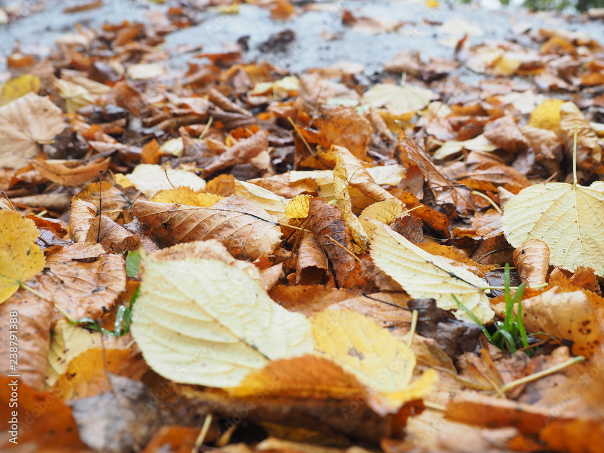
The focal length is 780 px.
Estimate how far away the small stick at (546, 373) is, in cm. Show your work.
Endpoints: (500, 390), (584, 357)
True size: about 3.4 cm
Apparent size = sqrt((584 - 500)^2 + (390 - 357)^2) = 90 px
Distance from the camera = focal length * true size / apparent size = 780 * 3.4 / 90 = 29.5 cm
